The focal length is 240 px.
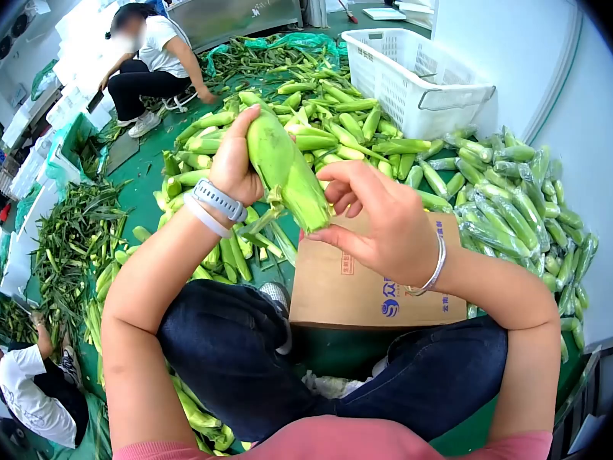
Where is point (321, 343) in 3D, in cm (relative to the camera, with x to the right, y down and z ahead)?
(4.7, 33.2, 63.6)

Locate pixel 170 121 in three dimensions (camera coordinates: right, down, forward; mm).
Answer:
(-919, -740, 1287)

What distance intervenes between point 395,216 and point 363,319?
0.394 m

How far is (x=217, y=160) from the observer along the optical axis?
220mm

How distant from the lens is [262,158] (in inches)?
8.39

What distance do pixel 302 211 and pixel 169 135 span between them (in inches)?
57.12

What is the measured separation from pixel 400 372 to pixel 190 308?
1.092ft

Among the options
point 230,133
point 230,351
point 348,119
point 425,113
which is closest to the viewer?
point 230,133

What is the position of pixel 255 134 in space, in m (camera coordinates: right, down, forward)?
(-0.053, -0.099, 0.227)

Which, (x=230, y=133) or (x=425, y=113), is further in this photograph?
(x=425, y=113)

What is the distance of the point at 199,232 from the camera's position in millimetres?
215

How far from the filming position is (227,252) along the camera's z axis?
29.41 inches

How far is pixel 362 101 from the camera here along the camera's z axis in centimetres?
96.4

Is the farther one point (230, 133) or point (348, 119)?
point (348, 119)

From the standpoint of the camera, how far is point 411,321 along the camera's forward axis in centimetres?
47.3

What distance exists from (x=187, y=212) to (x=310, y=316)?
1.209 feet

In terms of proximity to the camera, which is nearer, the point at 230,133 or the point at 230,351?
the point at 230,133

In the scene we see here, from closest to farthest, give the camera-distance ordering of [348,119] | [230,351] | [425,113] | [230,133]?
[230,133], [230,351], [425,113], [348,119]

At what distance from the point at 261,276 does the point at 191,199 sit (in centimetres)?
56.3

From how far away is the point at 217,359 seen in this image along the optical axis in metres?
0.251

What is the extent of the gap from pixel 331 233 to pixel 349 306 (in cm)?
35.4

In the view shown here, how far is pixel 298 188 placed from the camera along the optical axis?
0.622 ft

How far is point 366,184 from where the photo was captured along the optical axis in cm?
15.4
